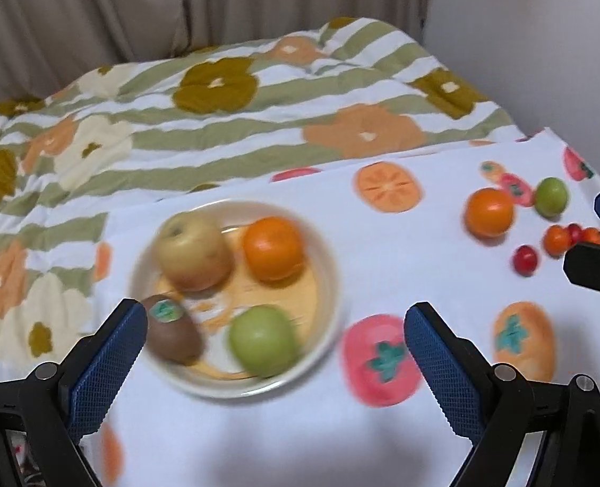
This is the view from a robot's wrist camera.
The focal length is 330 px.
the cloth-covered table located at column 279, row 471 z-depth:
20.9 centimeters
the green apple located at column 263, row 340 z-depth:
22.4 centimeters
the kiwi located at column 172, row 336 z-depth:
23.5 centimeters
the surface at column 420, row 355 z-depth:
10.1 centimeters
the small green fruit located at column 550, row 197 z-depth:
32.2 centimeters
the yellow apple located at column 194, row 251 z-depth:
25.8 centimeters
